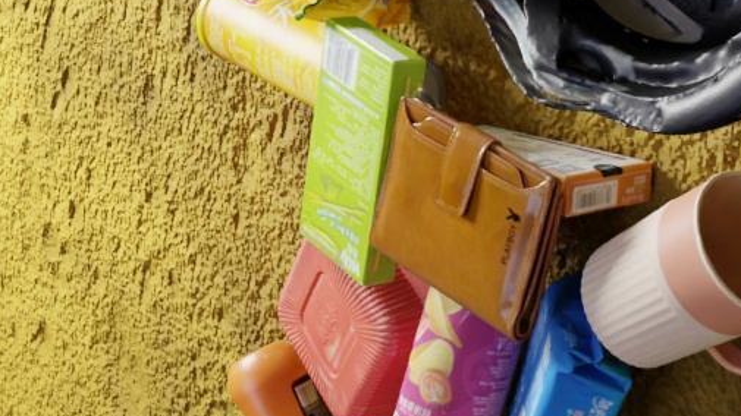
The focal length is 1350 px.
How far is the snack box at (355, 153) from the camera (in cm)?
86.9
